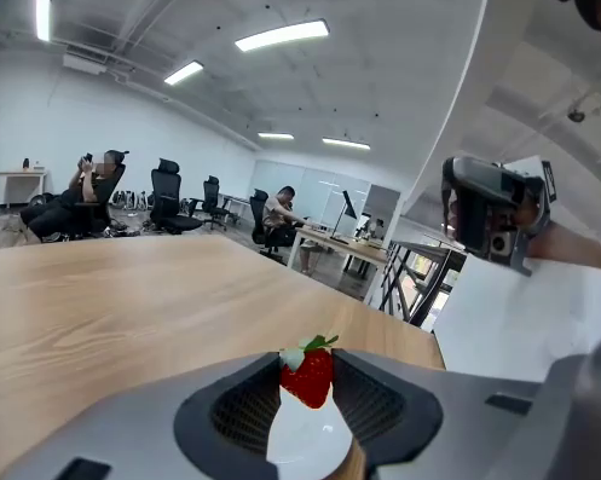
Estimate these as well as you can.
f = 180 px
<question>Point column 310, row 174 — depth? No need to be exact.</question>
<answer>554 cm.</answer>
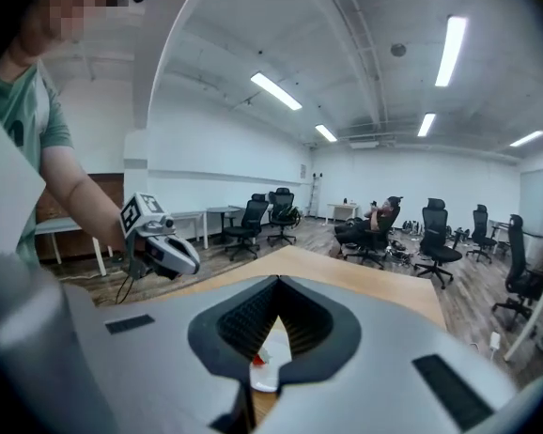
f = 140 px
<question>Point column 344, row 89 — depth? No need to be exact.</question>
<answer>214 cm.</answer>
